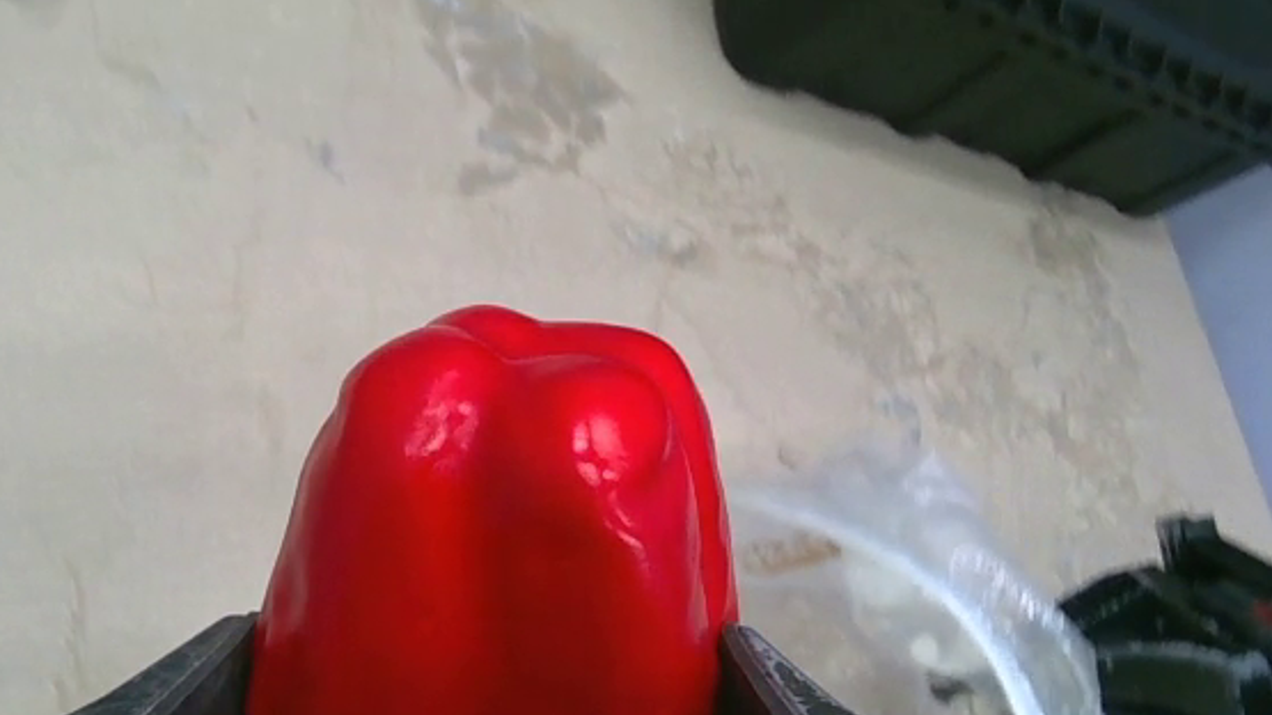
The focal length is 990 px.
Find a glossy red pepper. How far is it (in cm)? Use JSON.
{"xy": [498, 610], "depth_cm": 11.7}
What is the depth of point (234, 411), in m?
0.32
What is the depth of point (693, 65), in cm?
48.8
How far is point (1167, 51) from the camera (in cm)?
48.9
